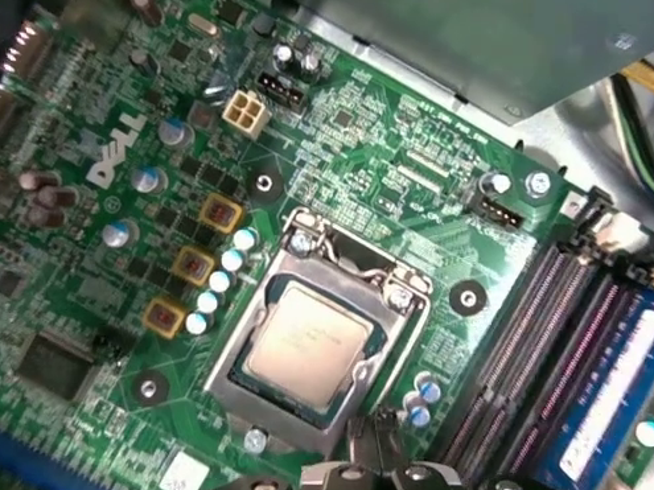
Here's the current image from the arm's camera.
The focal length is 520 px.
The point at 131,115 and the cpu at 305,338 sit about 9 cm from each other.
The point at 202,418 has a depth from the camera of 17 cm.
Between the green board at 370,172 and the point at 579,85, the one lying at greater depth is the green board at 370,172.
The camera's distance to the cpu at 305,338 comes out to 16 cm.
